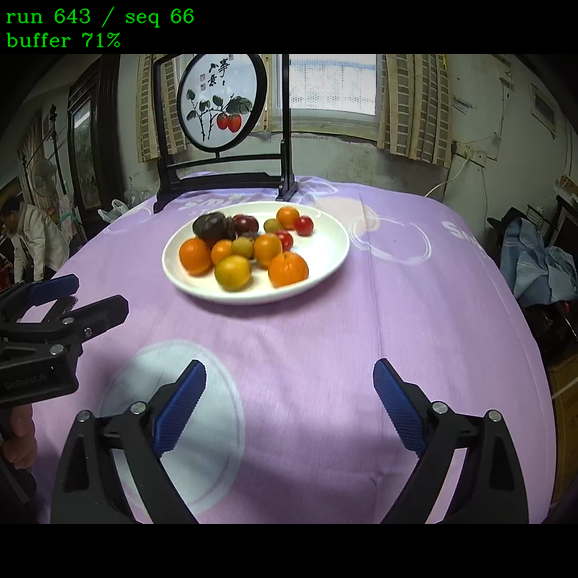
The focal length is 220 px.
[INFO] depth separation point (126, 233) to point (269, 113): 0.396 meters.
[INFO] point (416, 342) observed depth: 0.195 meters.
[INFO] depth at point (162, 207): 0.484 meters.
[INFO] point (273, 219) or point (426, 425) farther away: Point (273, 219).
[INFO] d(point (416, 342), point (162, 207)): 0.622 meters.
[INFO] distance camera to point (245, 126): 0.334 meters.
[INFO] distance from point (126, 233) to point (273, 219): 0.343 meters.
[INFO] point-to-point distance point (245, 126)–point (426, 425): 0.494 meters.
